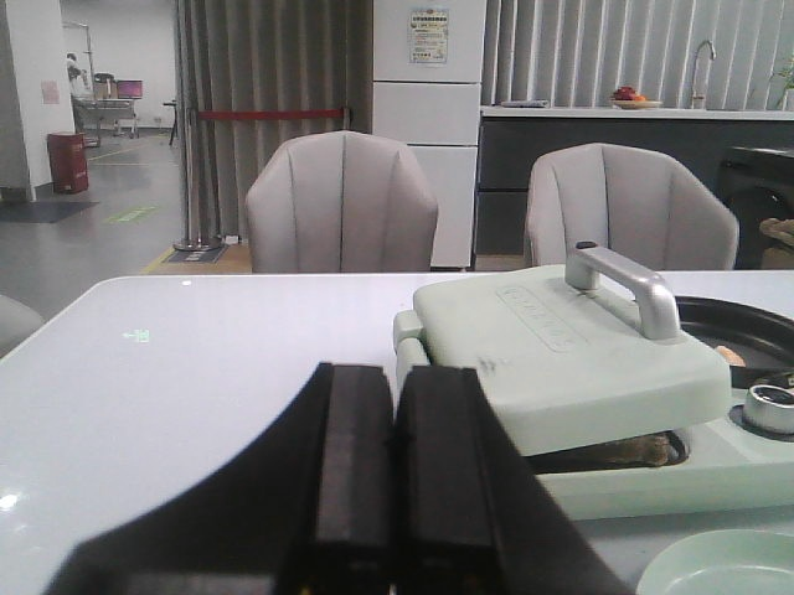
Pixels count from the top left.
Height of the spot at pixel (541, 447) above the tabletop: 7.8 centimetres.
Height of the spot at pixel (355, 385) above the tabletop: 22.2 centimetres.
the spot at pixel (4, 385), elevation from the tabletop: 0.0 centimetres.
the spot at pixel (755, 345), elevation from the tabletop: 5.3 centimetres.
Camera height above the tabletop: 27.3 centimetres.
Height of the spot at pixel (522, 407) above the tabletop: 9.8 centimetres.
